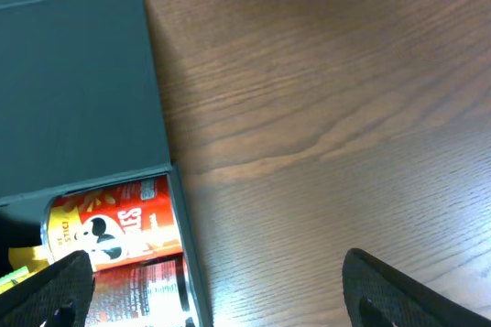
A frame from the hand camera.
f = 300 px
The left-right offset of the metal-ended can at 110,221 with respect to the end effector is 7.7 cm left.
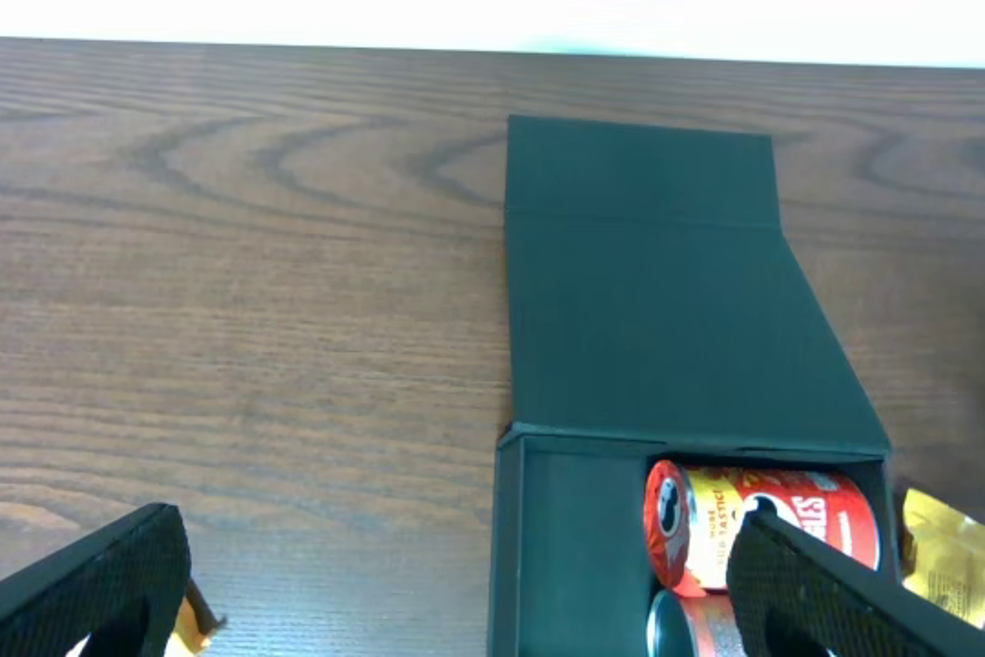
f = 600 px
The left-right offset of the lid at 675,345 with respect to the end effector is 12.8 cm right.
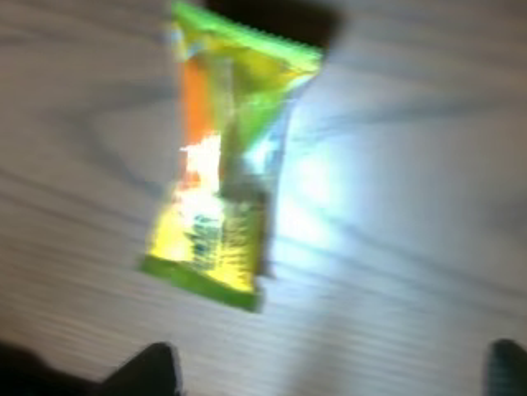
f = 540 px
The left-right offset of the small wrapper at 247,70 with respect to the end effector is 2.7 cm left.
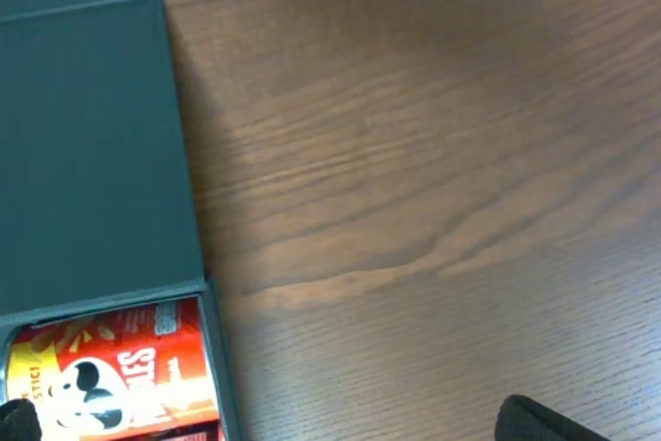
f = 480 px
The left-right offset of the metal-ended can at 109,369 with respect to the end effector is 7.2 cm left.
